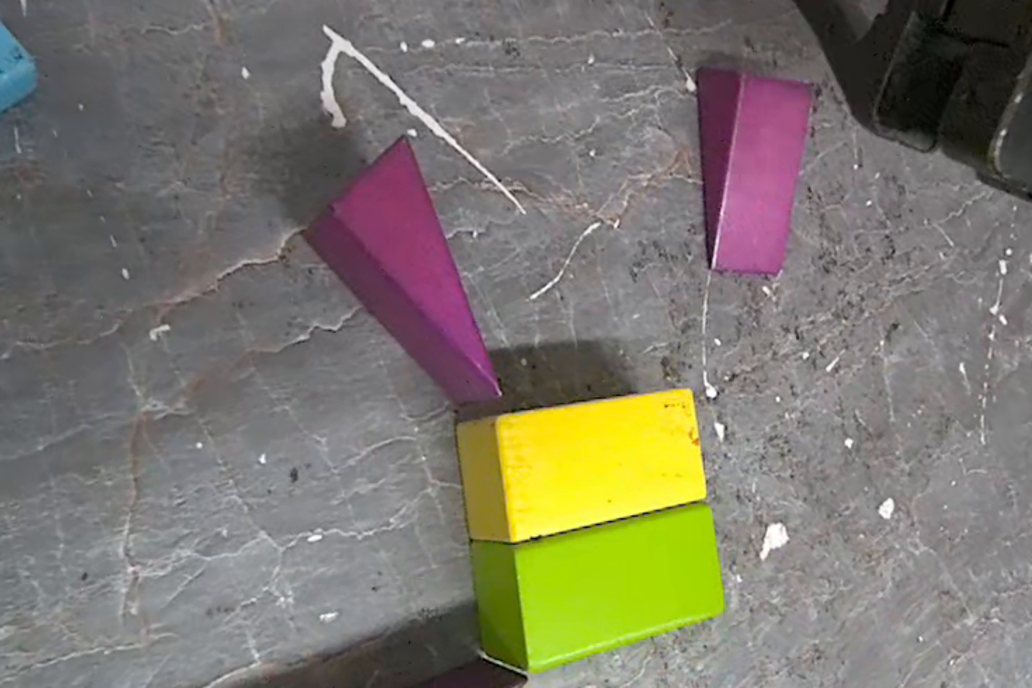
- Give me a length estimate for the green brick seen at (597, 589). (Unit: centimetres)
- approximately 6.5 cm
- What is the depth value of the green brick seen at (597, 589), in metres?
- approximately 0.237 m
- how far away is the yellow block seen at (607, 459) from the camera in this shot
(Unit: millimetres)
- approximately 243 mm
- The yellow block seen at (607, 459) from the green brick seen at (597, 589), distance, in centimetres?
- approximately 3.1 cm
